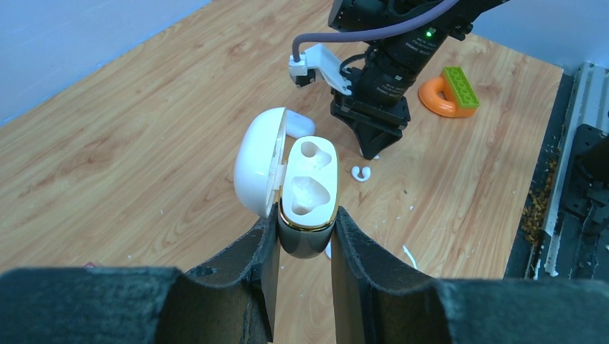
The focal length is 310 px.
please estimate depth for the surface at 316,128
Answer in a sentence. It's about 19.6 inches away.
Which is closer to where the photo was taken from, the surface at 322,285 or the surface at 319,203? Answer in a sentence. The surface at 319,203 is the nearer one.
From the surface at 287,217, how far is the surface at 316,128? Tell me briefly. Around 15.7 inches, point to point.
Estimate how far from the lens the surface at 287,217 is. Tell me briefly. Estimated at 4.3 inches.
